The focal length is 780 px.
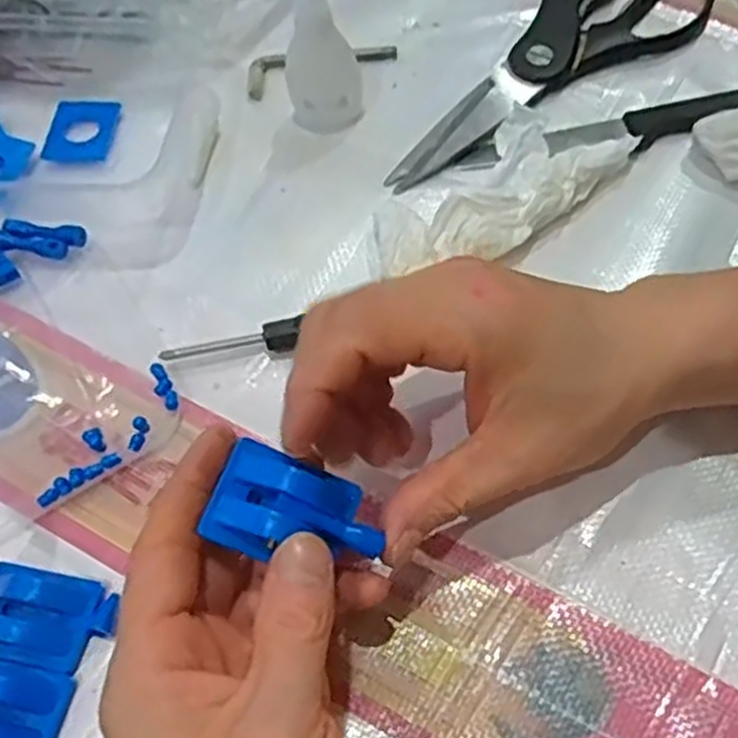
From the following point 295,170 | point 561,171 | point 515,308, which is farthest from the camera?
point 295,170

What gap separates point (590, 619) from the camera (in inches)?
10.94

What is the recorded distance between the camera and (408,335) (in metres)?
0.229

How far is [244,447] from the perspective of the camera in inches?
9.90

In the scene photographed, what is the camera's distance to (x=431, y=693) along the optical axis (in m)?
0.271

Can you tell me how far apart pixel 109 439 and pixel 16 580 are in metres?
0.065

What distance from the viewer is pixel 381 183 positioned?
391 millimetres

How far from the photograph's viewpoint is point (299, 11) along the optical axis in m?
0.369

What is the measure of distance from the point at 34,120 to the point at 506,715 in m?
0.365

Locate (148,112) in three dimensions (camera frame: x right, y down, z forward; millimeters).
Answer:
(-110, -128, 421)

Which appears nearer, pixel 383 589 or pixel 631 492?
pixel 383 589

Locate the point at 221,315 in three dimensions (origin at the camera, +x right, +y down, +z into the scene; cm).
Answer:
(-6.5, -2.3, 36.2)

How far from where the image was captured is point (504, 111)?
1.292 feet

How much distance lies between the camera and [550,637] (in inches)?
10.87

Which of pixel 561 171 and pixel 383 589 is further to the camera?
pixel 561 171

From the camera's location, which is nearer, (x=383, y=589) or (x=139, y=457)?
(x=383, y=589)

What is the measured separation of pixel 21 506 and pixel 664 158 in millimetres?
329

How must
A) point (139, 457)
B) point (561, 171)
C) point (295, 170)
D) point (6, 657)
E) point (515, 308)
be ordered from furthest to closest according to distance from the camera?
1. point (295, 170)
2. point (561, 171)
3. point (139, 457)
4. point (6, 657)
5. point (515, 308)

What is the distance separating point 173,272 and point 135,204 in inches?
1.82

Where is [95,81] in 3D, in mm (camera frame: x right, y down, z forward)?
(-139, -146, 433)

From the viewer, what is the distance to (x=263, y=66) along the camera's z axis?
0.433 m

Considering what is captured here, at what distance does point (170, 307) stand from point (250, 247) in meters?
0.047

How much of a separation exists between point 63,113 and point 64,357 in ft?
0.470
